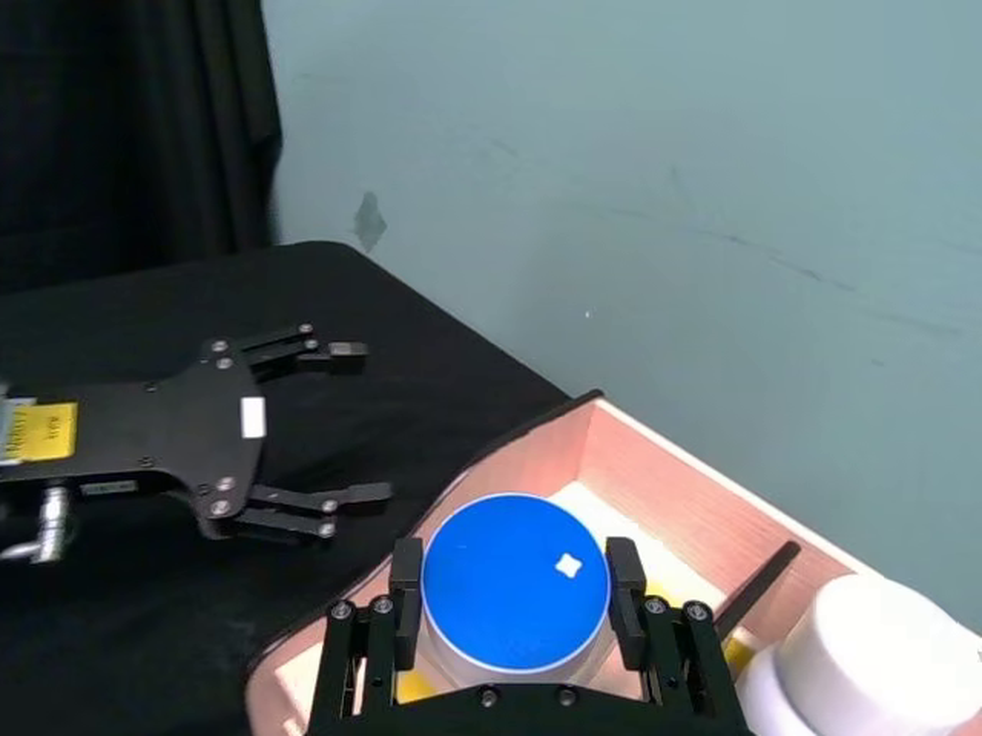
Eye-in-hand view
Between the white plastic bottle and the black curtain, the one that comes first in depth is the white plastic bottle.
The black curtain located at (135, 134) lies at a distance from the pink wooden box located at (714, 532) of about 37 in.
